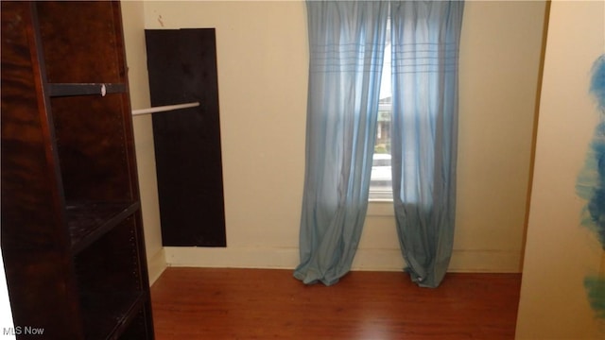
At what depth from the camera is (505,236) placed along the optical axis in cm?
271

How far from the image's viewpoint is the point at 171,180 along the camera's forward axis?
271 centimetres

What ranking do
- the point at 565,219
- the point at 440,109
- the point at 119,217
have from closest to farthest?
1. the point at 119,217
2. the point at 565,219
3. the point at 440,109

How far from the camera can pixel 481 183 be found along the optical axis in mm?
2633

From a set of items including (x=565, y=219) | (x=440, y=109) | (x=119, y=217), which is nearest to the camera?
(x=119, y=217)

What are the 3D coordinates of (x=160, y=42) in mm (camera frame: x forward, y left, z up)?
(2527, 951, 850)

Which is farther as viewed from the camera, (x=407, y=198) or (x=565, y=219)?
(x=407, y=198)

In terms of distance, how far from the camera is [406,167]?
2.52m

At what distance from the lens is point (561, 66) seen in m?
1.41

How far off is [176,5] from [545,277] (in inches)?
101

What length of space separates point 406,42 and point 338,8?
18.6 inches

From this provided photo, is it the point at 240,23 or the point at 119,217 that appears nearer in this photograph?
the point at 119,217

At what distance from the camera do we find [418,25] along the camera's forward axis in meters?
2.32

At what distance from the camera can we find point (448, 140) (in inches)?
95.6

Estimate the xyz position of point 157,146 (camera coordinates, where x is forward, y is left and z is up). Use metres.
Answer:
(2.66, 1.02, 0.16)

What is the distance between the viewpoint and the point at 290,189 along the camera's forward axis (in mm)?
2727

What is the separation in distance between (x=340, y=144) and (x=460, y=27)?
3.39ft

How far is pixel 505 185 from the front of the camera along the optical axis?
8.61 ft

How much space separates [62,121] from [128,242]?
43 centimetres

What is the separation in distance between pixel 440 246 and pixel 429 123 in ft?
2.75

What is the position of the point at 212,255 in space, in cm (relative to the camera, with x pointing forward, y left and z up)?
(285, 68, -65)

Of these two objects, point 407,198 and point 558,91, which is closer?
point 558,91

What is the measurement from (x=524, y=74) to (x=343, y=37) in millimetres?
1213
